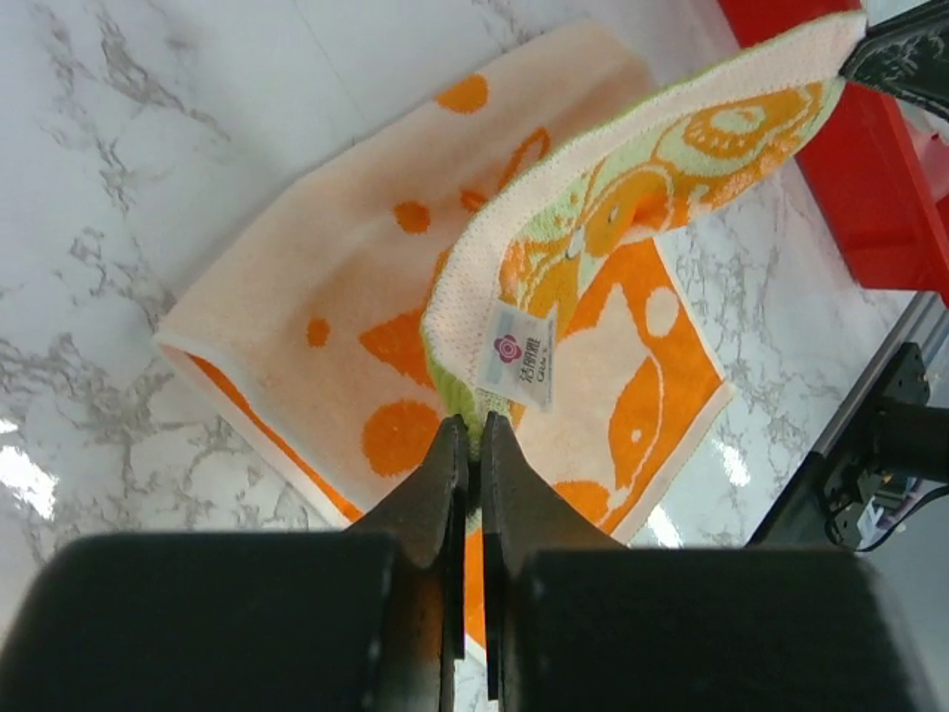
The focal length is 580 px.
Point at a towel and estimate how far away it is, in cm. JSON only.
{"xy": [472, 241], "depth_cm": 16.4}
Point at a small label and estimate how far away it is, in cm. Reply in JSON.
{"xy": [515, 371], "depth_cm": 15.7}
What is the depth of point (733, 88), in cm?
19.7
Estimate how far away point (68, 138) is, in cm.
19.7
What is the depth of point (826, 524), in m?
0.475
